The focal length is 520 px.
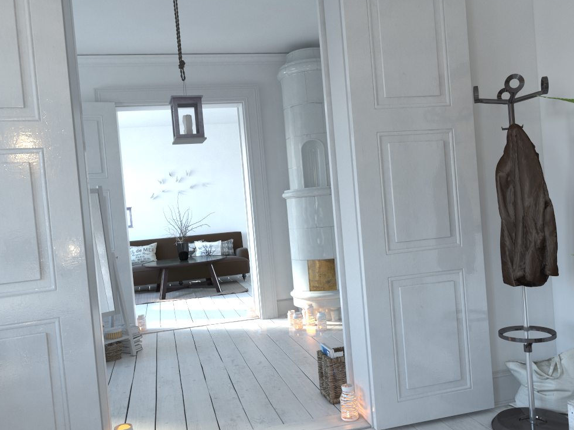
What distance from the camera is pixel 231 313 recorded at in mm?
6021

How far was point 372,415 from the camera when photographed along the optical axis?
8.63ft

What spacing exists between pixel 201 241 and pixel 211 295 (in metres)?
1.68

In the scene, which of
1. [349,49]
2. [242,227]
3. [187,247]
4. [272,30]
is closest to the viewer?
[349,49]

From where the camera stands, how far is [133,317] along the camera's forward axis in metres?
5.17

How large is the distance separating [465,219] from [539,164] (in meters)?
0.48

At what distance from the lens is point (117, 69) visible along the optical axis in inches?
207

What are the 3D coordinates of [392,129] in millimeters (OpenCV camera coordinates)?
(522, -422, 2576)

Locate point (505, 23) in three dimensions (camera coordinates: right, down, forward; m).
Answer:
(1.18, -1.04, 2.83)

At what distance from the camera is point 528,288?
2.85m

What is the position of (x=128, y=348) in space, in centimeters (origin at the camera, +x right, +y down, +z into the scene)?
(-139, 117, 454)

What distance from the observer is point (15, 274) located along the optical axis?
2.13 m

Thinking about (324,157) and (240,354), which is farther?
(324,157)

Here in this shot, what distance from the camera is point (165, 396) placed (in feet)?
11.0

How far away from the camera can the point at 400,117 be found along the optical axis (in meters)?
2.59

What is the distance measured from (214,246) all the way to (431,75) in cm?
665

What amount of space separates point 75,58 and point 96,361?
4.78 feet

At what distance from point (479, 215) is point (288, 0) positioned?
2.48 m

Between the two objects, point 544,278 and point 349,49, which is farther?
point 349,49

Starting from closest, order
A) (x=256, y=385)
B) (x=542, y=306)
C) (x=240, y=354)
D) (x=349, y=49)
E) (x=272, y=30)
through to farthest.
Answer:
(x=349, y=49) < (x=542, y=306) < (x=256, y=385) < (x=240, y=354) < (x=272, y=30)

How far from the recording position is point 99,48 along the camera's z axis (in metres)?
4.94

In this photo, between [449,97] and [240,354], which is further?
[240,354]

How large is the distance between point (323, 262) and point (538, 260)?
2928mm
